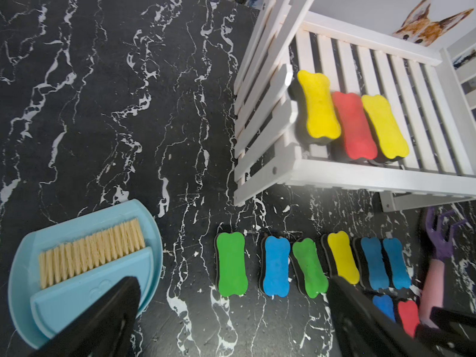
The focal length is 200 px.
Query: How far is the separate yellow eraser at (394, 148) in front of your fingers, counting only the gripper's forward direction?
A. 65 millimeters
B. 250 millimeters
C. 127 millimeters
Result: C
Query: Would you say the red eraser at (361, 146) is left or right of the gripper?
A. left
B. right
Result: B
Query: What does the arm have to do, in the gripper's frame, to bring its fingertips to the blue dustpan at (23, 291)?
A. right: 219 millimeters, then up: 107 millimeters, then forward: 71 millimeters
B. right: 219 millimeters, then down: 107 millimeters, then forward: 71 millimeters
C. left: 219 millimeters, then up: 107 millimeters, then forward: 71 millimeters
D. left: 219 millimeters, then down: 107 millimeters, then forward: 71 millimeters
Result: D
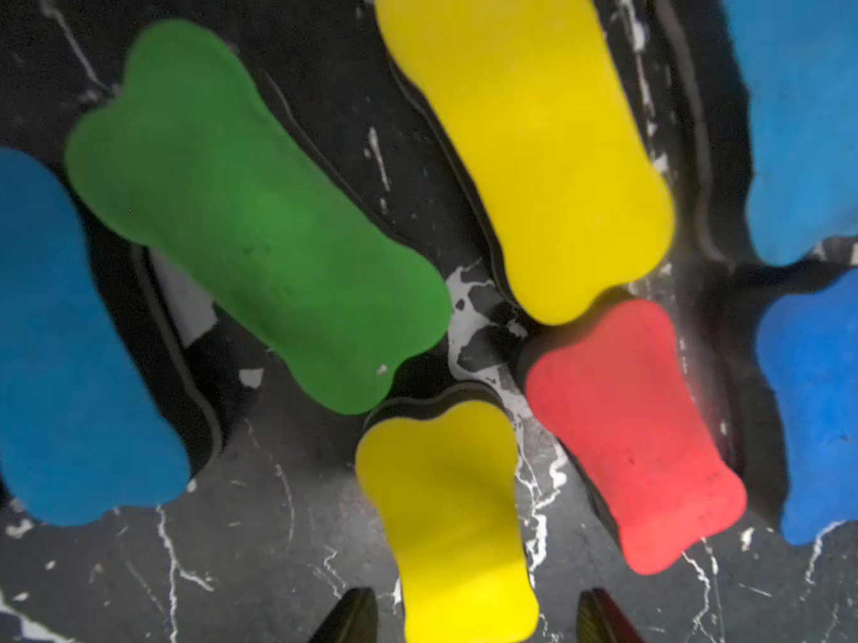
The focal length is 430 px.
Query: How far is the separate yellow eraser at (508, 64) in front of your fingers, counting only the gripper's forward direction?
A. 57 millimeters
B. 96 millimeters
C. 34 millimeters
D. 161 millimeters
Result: C
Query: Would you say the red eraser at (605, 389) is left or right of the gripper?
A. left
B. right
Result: B
